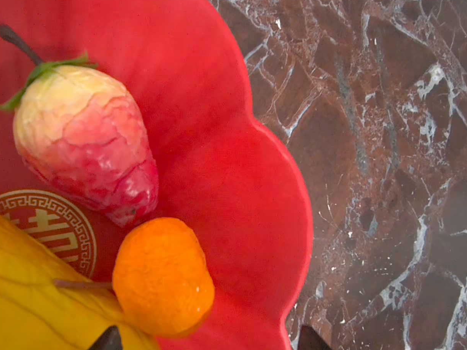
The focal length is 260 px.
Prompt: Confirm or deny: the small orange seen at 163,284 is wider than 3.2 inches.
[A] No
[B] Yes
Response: [A] No

